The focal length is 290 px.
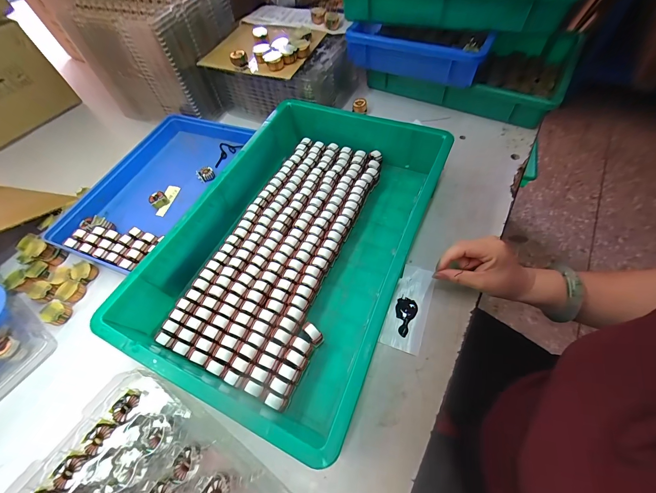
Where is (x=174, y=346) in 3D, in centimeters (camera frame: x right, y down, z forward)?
(-18.1, 11.8, 33.5)

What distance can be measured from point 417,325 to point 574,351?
147 millimetres

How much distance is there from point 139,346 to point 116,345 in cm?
2.6

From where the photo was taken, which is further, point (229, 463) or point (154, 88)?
point (154, 88)

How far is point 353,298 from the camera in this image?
0.376 metres

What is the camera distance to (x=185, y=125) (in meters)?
0.578

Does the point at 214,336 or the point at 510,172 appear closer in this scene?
the point at 214,336

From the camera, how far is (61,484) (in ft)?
0.856

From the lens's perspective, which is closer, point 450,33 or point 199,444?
point 199,444

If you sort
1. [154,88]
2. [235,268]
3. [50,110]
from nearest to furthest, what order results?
[235,268] → [154,88] → [50,110]

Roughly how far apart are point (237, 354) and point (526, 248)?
1.329m

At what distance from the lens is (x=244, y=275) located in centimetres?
37.7

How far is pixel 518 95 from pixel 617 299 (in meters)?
0.357

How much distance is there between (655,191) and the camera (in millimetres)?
1334

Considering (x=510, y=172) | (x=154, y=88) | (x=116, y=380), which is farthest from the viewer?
(x=154, y=88)

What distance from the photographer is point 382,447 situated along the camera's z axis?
29.3cm

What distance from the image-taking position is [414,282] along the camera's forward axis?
0.382 metres

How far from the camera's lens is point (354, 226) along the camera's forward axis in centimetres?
42.8

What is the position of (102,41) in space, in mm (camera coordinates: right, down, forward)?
(-401, -364, 504)

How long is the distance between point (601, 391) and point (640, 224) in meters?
1.554

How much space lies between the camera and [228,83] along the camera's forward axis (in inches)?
22.06

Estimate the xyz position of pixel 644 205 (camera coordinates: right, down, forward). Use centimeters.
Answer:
(144.1, -18.8, 130.1)

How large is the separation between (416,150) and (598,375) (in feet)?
1.144
